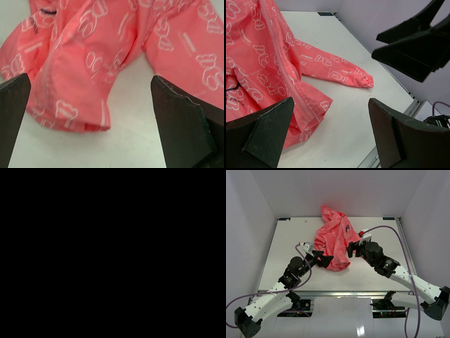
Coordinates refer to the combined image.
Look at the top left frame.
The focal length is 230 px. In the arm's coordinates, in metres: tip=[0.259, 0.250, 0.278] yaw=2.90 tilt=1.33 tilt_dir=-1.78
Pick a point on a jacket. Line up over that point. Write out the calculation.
Jacket: at (99, 29)
Spot straight below the gripper: (114, 130)
Offset right in the image ≈ -0.013 m
Offset up in the image ≈ 0.138 m
Image right, in the arm's axes = (cos(yaw), sin(yaw)) = (cos(2.90), sin(2.90)) = (-0.971, 0.239)
Image up, in the arm's axes = (-sin(yaw), cos(yaw)) = (-0.239, -0.971)
Move = offset right × image right + offset up × image up = -0.013 × (-0.971, 0.239) + 0.138 × (-0.239, -0.971) = (-0.020, -0.137) m
Goal = tip + move = (0.259, 0.250) + (-0.020, -0.137) = (0.239, 0.113) m
Length of the move = √((-0.020)² + (-0.137)²) = 0.138 m
Already lined up (within 0.02 m)? 0.138 ≥ 0.02, so no
